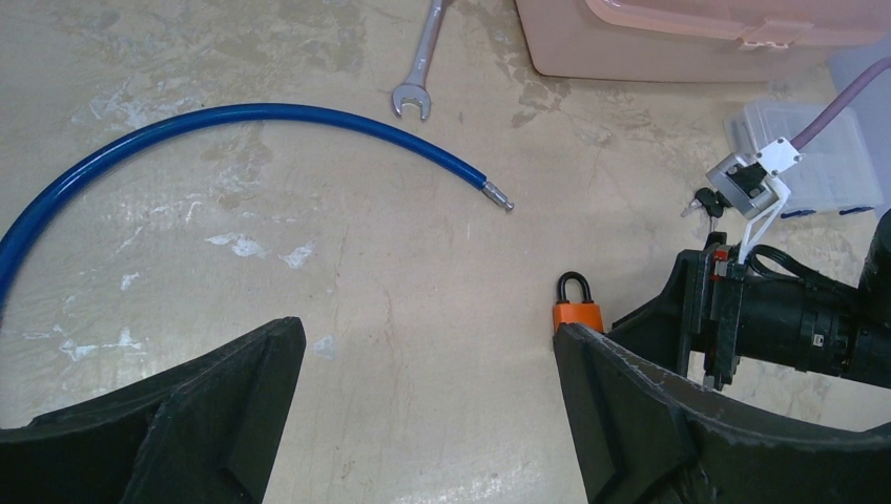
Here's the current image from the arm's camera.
> If a vertical crop line were drawn between the steel wrench at pixel (410, 91) and the padlock at pixel (571, 312), which side, right or left, should you keep to retain the padlock at pixel (571, 312)? Format: JSON
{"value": "right"}
> If a cursor moved straight across the picture from left to right, would it pass the padlock at pixel (571, 312) before the steel wrench at pixel (410, 91)? Format: JSON
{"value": "no"}
> In image coordinates where y increases downward, which object has the smaller y value: the padlock at pixel (571, 312) or the steel wrench at pixel (410, 91)? Format: JSON
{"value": "the steel wrench"}
